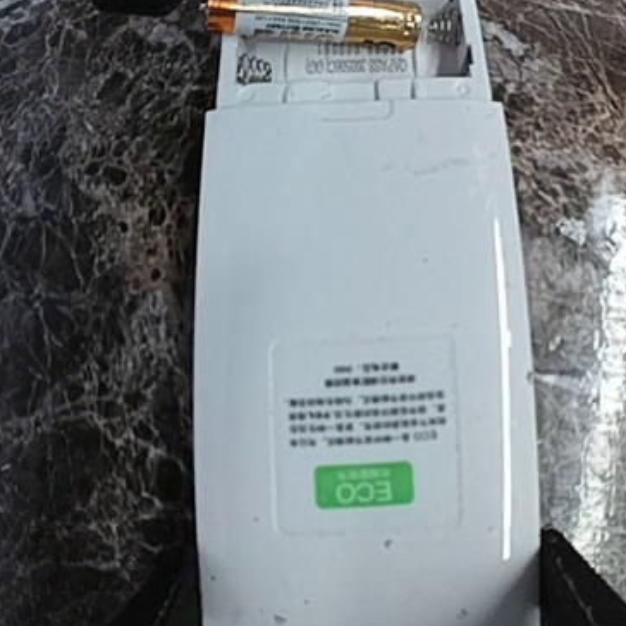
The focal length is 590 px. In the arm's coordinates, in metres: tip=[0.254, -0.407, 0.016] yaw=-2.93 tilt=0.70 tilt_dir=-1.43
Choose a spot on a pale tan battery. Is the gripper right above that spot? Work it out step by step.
Pale tan battery: at (253, 9)
Spot straight below the gripper: (372, 565)
Gap right in the picture ~ -0.022 m
Gap up in the picture ~ 0.100 m
Picture right, in the arm's axes = (cos(yaw), sin(yaw)) = (cos(-2.93), sin(-2.93)) = (-0.978, -0.210)
Picture up, in the arm's axes = (-sin(yaw), cos(yaw)) = (0.210, -0.978)
Move = gap right * picture right + gap up * picture up = -0.022 * (-0.978, -0.210) + 0.100 * (0.210, -0.978) = (0.043, -0.093) m
Goal = tip + move = (0.254, -0.407) + (0.043, -0.093) = (0.297, -0.500) m
Distance to move = sqrt(0.043**2 + (-0.093)**2) = 0.102 m
Lined up (within 0.02 m)? 0.102 >= 0.02, so no
